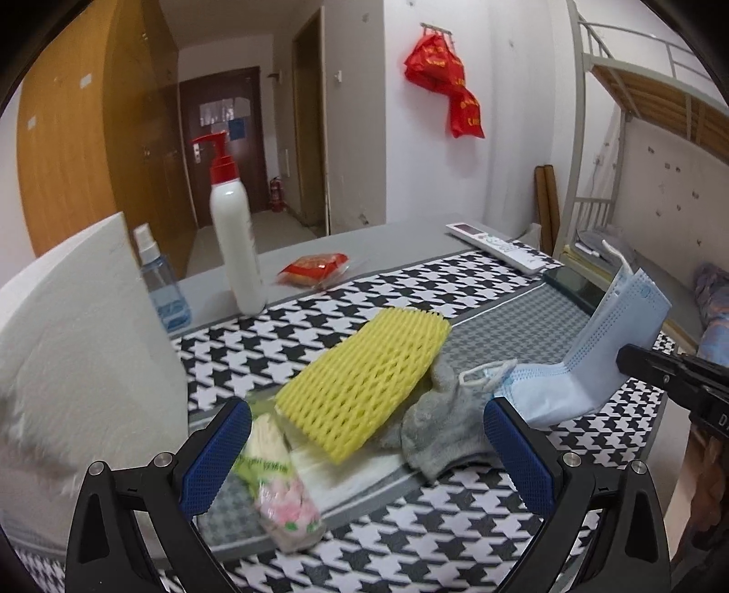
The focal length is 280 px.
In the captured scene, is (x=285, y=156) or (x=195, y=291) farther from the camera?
(x=285, y=156)

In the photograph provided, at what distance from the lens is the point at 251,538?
119 mm

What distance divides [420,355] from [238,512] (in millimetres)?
156

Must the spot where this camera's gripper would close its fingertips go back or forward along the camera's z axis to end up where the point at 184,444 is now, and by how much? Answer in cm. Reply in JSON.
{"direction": "back", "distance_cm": 5.9}

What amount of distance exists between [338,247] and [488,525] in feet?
1.332

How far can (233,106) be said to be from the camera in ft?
7.937

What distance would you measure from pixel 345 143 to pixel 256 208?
235.3cm

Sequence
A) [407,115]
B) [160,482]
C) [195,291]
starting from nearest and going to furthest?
[160,482] < [195,291] < [407,115]

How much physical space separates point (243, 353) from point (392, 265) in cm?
22.8

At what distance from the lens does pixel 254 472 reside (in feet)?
0.393

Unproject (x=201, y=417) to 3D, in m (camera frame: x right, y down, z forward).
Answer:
(-0.134, 0.081, 0.188)

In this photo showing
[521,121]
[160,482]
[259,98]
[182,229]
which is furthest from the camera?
[259,98]

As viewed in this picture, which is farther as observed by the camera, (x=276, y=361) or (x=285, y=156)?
(x=285, y=156)

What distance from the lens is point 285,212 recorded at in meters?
3.236

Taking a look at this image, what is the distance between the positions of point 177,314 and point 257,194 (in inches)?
141.79

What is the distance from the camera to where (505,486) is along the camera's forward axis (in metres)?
0.142

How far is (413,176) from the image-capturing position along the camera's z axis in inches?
50.56

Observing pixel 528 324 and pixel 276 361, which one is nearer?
pixel 276 361

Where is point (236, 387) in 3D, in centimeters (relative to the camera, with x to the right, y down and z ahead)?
(-11.1, 6.0, 21.5)

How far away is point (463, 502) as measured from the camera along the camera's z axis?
138 millimetres

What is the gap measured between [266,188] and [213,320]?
3626 millimetres

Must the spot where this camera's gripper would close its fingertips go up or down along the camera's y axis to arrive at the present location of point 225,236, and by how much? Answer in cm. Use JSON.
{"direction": "up", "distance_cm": 11.2}

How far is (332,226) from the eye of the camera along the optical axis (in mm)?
2056

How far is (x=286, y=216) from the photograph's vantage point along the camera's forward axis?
3096 mm

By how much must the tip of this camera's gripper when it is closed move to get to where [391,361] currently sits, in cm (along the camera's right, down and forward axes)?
(1.5, -0.8, 3.7)

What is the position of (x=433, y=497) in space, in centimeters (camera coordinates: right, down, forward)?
(4.1, 11.1, 14.3)

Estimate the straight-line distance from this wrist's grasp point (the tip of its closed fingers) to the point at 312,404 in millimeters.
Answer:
44
